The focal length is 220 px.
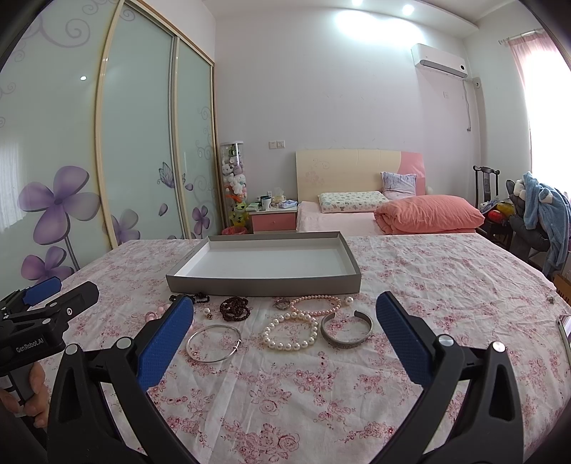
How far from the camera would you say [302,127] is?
218.5 cm

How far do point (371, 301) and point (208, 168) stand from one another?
2.196m

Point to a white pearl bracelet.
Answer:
[290,330]

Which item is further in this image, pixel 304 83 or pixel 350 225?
pixel 304 83

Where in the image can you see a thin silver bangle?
(213, 337)

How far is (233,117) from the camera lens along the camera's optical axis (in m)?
2.193

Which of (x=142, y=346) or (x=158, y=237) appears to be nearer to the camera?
(x=142, y=346)

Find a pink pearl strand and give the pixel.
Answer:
(316, 304)

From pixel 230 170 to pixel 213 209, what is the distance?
459mm

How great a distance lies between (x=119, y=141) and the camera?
91.2cm

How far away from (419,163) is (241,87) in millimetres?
2200

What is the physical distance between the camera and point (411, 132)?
2066 millimetres

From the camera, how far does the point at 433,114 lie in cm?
194.6

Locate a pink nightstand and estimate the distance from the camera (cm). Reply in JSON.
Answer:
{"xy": [273, 218], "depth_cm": 213.9}

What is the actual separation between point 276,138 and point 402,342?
2416mm

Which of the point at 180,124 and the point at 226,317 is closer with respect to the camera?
the point at 226,317

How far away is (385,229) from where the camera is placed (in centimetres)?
139.5

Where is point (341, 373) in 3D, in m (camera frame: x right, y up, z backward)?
(0.058, -0.146, -0.187)

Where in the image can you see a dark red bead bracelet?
(235, 309)

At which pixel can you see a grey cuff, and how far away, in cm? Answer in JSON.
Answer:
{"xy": [346, 327], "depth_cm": 25.4}

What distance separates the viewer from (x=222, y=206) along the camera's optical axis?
2506mm

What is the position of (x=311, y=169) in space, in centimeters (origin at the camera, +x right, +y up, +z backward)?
(27.1, 65.0, -224.3)

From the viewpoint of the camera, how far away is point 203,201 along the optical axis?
2.031 m
